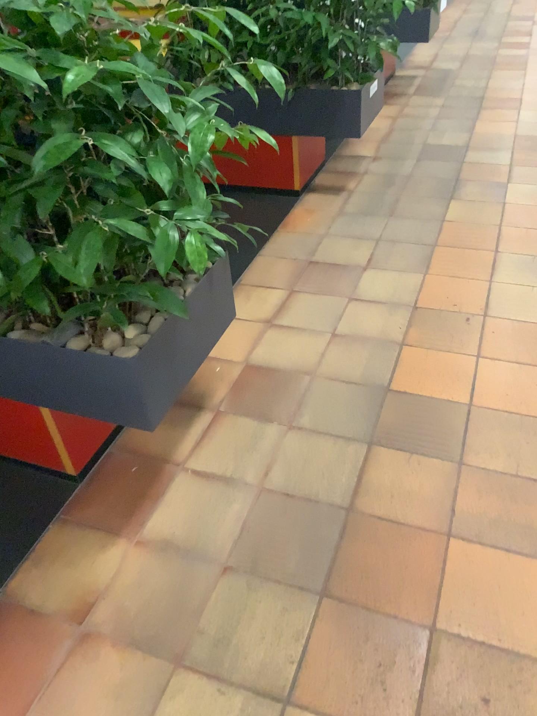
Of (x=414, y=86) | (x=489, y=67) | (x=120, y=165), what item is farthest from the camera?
(x=489, y=67)

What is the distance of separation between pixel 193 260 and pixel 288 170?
89.3 inches

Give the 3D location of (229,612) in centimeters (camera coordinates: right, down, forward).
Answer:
(-9, 60, 137)

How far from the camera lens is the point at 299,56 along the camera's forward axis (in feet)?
8.68

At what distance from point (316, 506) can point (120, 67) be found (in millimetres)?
1129

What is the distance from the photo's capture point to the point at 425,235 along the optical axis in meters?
2.74

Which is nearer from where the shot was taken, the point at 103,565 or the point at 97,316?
the point at 97,316

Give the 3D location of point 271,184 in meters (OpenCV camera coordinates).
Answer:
(0.02, -0.88, 3.18)

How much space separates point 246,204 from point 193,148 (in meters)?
2.01

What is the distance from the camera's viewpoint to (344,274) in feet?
8.24

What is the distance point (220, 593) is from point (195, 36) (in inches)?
49.3

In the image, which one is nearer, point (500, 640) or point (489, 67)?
point (500, 640)

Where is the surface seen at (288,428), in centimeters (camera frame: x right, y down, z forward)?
(6, 24, 182)

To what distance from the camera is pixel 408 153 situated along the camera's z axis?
354 cm

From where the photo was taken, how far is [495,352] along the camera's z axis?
204cm

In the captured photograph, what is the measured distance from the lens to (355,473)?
166 cm

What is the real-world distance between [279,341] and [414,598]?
1045 millimetres

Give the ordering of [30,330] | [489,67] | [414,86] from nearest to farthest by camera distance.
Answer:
1. [30,330]
2. [414,86]
3. [489,67]

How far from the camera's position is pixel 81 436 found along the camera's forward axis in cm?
167

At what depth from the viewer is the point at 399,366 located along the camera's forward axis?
2.00 meters

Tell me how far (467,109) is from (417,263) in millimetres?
2180

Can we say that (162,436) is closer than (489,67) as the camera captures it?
Yes

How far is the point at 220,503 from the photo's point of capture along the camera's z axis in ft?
5.31
